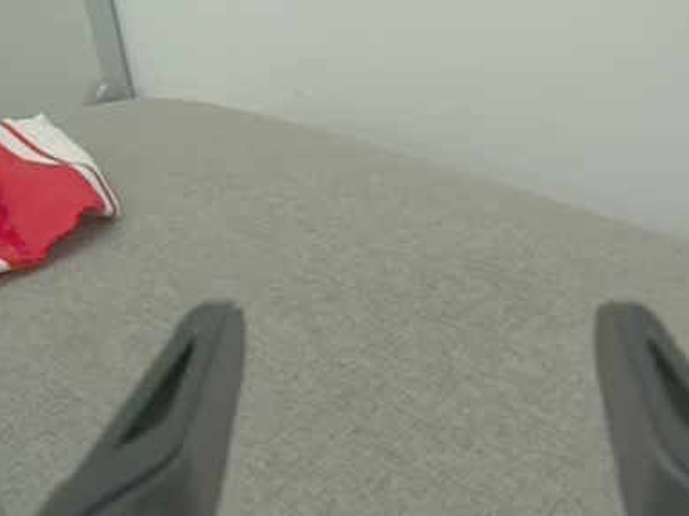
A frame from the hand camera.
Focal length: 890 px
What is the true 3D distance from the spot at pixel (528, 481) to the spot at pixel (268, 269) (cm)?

In the real scene, the spot at pixel (528, 481) and the spot at pixel (268, 269) are separated by 17.7 cm, point to point.

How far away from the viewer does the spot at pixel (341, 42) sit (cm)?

The spot at pixel (341, 42) sits 78.1 cm from the camera.

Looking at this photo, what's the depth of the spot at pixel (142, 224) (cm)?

The estimated depth of the spot at pixel (142, 224) from the camera is 46.8 cm.

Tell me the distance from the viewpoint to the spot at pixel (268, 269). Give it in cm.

The spot at pixel (268, 269) lies at roughly 41.8 cm from the camera.

